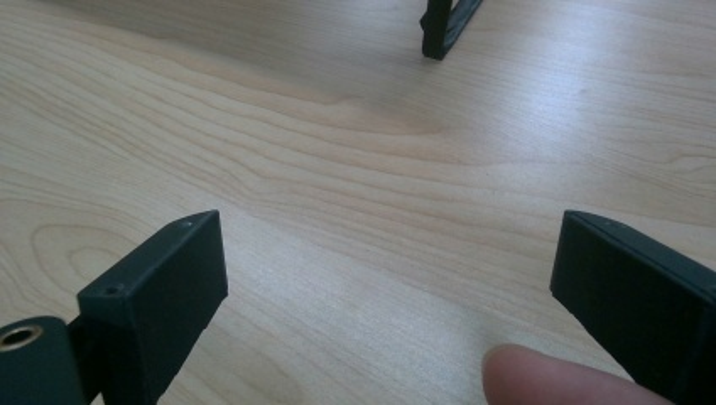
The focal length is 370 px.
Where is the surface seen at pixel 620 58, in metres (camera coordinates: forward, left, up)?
(0.240, -0.173, 0.095)

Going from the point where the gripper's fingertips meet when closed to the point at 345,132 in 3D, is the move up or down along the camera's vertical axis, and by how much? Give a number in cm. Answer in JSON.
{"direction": "up", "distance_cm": 4.5}

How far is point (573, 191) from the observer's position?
0.173 metres

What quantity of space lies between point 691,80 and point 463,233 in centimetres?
19.1

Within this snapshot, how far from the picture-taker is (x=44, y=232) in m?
0.166

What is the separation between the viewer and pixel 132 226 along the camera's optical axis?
16.6 centimetres

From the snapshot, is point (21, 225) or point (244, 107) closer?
point (21, 225)

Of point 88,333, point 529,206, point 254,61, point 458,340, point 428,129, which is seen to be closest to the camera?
point 88,333

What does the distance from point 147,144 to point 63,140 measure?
0.049 metres

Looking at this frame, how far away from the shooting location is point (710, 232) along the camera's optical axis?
0.157m

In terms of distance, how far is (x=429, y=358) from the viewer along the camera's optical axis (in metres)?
0.131

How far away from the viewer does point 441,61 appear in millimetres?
243

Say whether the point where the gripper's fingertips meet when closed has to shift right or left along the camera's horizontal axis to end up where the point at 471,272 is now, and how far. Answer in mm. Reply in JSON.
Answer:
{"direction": "right", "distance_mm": 38}

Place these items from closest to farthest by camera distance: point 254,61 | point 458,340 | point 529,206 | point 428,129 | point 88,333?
1. point 88,333
2. point 458,340
3. point 529,206
4. point 428,129
5. point 254,61

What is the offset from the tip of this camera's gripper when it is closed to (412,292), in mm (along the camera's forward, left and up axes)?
(34, -13, -30)

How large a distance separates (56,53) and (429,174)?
0.276 m

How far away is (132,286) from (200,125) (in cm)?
16.7

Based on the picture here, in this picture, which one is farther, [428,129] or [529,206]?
[428,129]

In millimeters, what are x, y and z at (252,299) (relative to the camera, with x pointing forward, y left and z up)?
(147, 42, -39)

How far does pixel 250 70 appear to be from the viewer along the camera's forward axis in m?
0.242

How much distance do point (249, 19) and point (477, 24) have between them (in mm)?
175

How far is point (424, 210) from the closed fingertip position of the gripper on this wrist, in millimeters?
62

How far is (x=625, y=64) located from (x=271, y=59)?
0.232m

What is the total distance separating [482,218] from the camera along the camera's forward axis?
0.542ft

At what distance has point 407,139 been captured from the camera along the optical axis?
19.9cm

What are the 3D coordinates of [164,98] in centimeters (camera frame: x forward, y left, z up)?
(22.5, 11.9, 6.4)

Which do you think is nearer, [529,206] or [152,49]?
[529,206]
